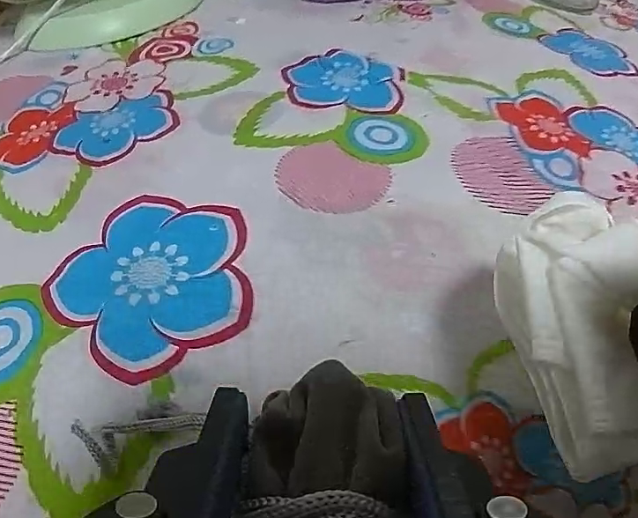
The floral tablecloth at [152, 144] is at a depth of 271 mm.
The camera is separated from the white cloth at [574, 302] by 124 mm.
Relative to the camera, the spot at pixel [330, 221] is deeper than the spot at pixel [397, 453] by 125 mm.
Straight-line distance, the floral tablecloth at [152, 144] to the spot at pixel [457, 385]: 195 mm.
